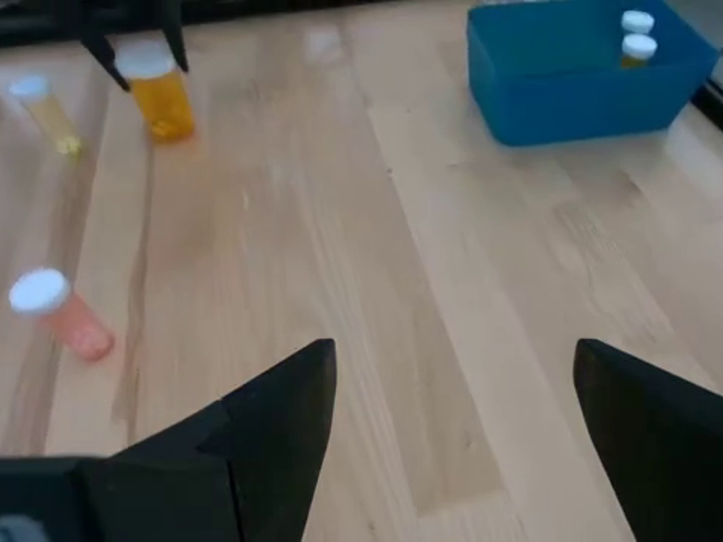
**Imagine someone sliding the blue bin @ (558, 92) over to the small pale pink bottle. Right or left, in the image?**
left

**quick depth q: does the blue bin @ (558, 92) need to go farther from the cam or closer to the cam to get to the small pale pink bottle?**
closer

**From the small pale pink bottle, which vertical direction in the image leads to the blue bin @ (558, 92)? Say up or down.**
up

